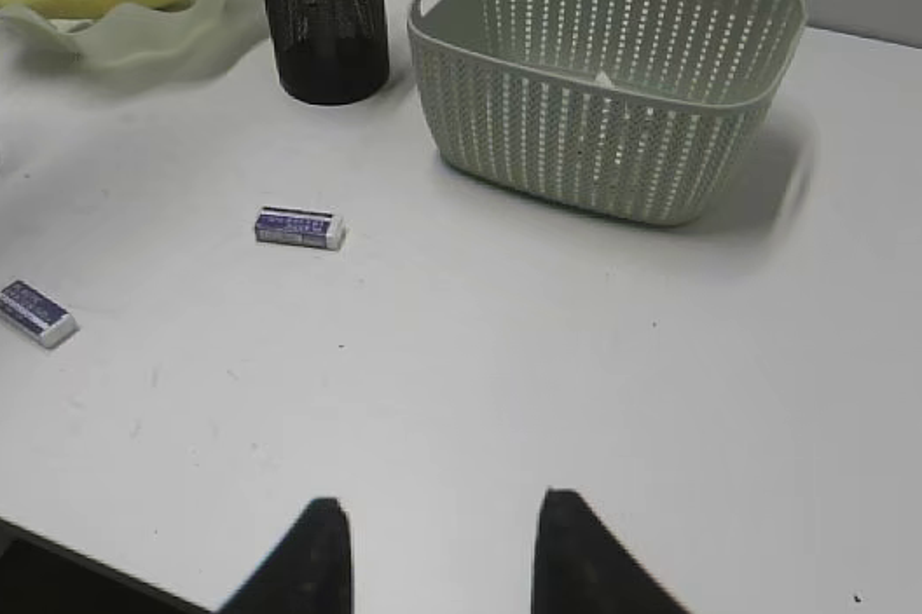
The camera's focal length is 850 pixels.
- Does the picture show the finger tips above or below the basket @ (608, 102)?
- In the picture, the finger tips are below the basket @ (608, 102).
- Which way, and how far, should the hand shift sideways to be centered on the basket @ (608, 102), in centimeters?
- Just about 8.8 cm right.
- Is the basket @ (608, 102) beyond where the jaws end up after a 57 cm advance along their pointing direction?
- no
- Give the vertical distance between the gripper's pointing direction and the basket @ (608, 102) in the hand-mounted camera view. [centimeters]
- I'd say 2.4 cm up.
